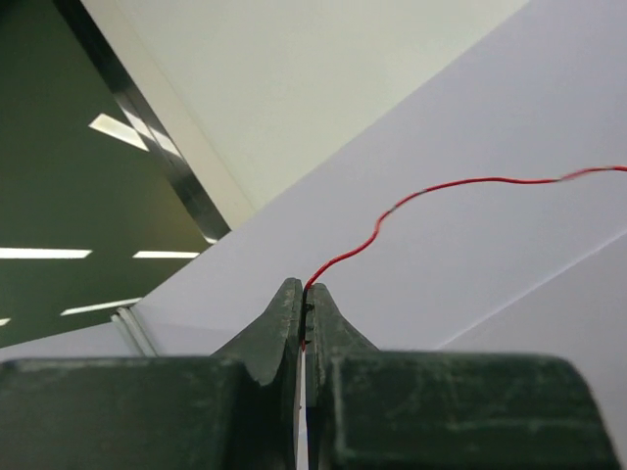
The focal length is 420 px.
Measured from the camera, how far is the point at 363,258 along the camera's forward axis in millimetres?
688

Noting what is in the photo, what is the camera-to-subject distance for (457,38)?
0.76 metres

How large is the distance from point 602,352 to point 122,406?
2.403 ft

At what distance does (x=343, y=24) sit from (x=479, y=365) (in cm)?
86.2

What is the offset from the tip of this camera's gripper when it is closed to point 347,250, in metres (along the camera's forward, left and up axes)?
(0.543, -0.059, -0.006)

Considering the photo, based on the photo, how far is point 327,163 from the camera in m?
0.70

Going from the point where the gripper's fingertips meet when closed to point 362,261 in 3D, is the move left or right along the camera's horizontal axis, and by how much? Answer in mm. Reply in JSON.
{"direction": "right", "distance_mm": 84}

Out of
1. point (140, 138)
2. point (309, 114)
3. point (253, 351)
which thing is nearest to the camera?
point (253, 351)

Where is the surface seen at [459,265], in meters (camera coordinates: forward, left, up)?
(0.655, -0.226, -0.048)

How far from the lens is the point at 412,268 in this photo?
0.67m

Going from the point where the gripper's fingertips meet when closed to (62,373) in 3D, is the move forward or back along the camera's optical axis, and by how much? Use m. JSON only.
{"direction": "back", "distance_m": 0.115}

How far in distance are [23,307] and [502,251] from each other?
99.4 centimetres

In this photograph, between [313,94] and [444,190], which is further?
[313,94]

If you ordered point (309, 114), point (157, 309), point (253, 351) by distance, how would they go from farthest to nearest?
point (309, 114) > point (157, 309) > point (253, 351)

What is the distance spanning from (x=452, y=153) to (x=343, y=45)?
1.015 ft

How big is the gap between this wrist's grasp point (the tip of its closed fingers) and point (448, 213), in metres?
0.56

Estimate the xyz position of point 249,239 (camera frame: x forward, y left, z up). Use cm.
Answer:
(72.7, 11.0, -0.7)

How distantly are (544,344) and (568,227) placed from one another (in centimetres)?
17.6

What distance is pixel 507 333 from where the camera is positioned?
2.085 feet

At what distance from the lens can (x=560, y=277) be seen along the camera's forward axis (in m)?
0.62

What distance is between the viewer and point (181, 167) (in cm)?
85.3

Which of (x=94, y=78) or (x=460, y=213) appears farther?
(x=94, y=78)

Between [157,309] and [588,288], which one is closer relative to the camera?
[588,288]

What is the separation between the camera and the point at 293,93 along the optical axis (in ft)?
2.66

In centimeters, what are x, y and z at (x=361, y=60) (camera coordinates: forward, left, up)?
(78.8, -9.0, 32.6)

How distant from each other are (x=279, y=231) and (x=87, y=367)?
0.68 meters

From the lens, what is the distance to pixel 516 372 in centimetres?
3.4
